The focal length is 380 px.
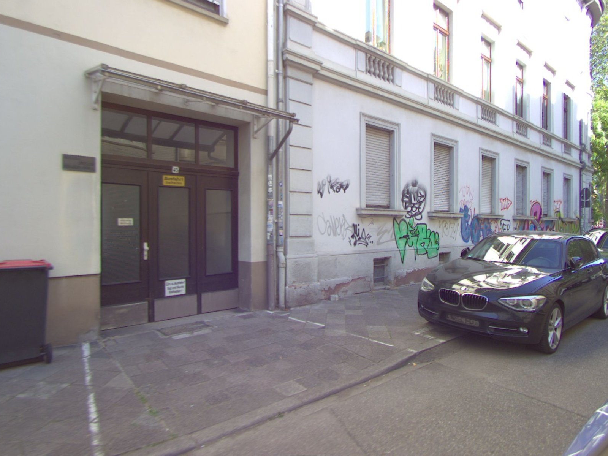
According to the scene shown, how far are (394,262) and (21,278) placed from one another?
705 cm

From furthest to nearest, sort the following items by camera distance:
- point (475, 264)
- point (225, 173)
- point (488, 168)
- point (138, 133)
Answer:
1. point (488, 168)
2. point (138, 133)
3. point (225, 173)
4. point (475, 264)

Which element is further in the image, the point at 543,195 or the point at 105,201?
the point at 543,195

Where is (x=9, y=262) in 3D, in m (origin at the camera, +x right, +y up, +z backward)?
(-3.02, -0.34, -3.88)

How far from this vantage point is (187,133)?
8270 millimetres

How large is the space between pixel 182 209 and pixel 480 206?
930 cm

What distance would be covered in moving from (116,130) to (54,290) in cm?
446

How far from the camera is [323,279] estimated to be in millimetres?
7321

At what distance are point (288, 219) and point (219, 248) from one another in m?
1.61

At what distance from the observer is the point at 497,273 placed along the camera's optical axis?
4.97m

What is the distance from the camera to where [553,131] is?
620 inches

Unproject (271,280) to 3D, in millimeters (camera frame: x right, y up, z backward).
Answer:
(-559, -858, -6439)

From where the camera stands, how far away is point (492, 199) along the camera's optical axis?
12517 mm

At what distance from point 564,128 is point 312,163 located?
15.4 m

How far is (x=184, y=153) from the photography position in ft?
28.6

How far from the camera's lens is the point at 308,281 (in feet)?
22.9

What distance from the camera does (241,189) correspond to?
21.7 feet

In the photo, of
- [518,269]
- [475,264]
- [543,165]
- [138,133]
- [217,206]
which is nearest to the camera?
[518,269]

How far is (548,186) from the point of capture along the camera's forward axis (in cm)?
1598

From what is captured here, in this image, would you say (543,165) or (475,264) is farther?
(543,165)

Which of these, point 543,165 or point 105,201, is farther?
point 543,165

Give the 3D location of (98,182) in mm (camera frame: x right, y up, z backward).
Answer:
(-2868, 602, -5272)

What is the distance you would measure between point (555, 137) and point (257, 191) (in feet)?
50.3
